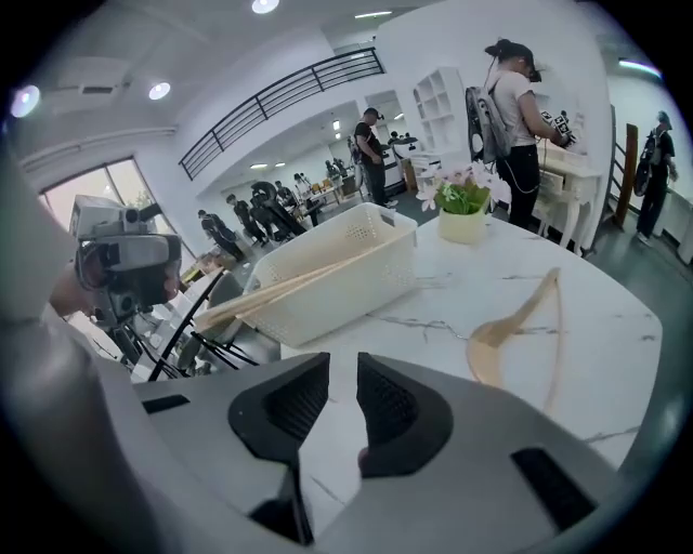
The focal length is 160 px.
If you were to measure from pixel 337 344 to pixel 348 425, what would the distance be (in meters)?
0.150

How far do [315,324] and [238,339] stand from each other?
1871mm

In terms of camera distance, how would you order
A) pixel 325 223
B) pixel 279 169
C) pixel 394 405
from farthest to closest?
1. pixel 279 169
2. pixel 325 223
3. pixel 394 405

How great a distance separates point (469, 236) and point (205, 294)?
1.584 meters

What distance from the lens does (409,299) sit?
0.326 metres

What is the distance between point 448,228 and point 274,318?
1.510 ft

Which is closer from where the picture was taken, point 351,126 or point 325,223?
point 325,223

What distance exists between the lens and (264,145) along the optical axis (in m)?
3.341

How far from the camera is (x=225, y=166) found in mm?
3402

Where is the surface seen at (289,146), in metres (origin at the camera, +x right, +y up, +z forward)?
(-1.607, 3.723, 3.888)

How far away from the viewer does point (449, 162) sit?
1.713 m

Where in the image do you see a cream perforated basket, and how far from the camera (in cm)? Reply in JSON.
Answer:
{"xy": [337, 271], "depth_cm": 24.5}

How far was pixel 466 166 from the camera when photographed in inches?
11.30

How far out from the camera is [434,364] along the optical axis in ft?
0.705

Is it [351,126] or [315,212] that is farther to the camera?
[351,126]

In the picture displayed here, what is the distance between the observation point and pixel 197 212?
3746 millimetres

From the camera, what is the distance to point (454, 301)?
0.277 meters

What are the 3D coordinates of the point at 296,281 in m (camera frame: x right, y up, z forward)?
(-0.090, -0.013, 0.292)
